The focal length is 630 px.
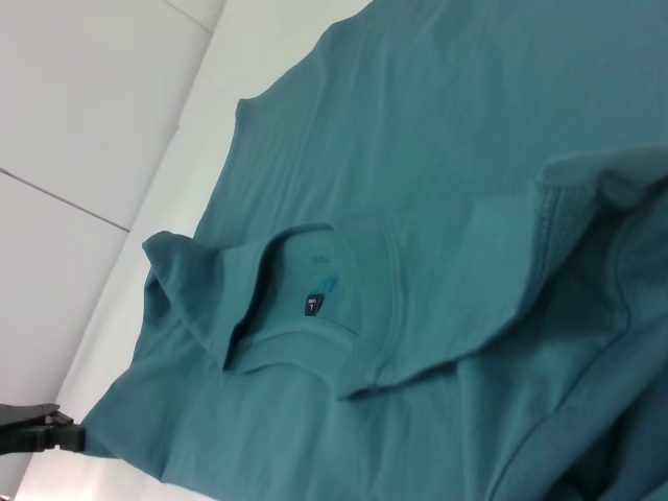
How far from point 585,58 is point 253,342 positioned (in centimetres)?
26.4

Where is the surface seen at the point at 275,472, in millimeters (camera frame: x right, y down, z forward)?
(-35, 118, 343)

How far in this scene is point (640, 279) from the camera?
0.217 metres

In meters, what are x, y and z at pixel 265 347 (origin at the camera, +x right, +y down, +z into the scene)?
(-0.048, 0.061, 0.411)

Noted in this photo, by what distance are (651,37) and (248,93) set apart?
1.805ft

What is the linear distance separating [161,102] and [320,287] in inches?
29.06

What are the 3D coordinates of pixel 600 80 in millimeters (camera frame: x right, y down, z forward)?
(115, -76, 283)

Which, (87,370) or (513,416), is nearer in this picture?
(513,416)

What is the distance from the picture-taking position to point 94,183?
0.947 meters

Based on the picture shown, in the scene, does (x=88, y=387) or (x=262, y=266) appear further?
(x=88, y=387)

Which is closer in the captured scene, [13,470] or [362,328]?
[362,328]

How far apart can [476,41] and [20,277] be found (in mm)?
736

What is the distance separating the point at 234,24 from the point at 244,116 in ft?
1.218

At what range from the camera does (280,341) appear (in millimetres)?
399

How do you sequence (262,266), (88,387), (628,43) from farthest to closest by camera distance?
(88,387)
(262,266)
(628,43)

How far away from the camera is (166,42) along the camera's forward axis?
3.394 feet

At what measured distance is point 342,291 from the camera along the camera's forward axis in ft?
1.197

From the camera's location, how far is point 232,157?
25.99 inches

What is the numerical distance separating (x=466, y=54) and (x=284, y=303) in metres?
0.193

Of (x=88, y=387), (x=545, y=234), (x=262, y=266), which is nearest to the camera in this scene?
(x=545, y=234)

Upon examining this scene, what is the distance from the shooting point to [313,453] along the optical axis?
32.3 cm

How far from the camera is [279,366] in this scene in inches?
15.39

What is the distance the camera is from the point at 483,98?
0.350 metres
